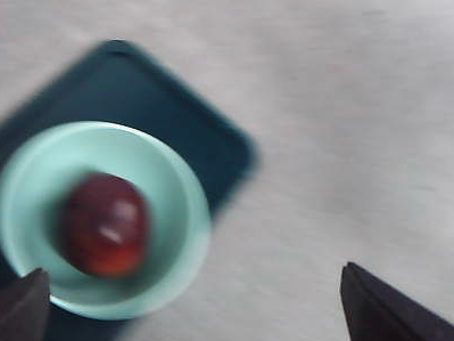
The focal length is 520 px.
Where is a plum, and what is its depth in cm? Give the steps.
Location: (104, 214)
Edges: (104, 173), (104, 276)
Size in pixels = 276 − 173 = 103 px
True size ≈ 6.3 cm
Depth = focal length × true size ÷ size in pixels = 520 × 6.3 ÷ 103 = 31.8 cm
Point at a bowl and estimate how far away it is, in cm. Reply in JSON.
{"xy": [48, 165], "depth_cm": 33.8}
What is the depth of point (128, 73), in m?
0.431
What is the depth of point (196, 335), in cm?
35.4
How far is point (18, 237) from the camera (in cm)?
31.2
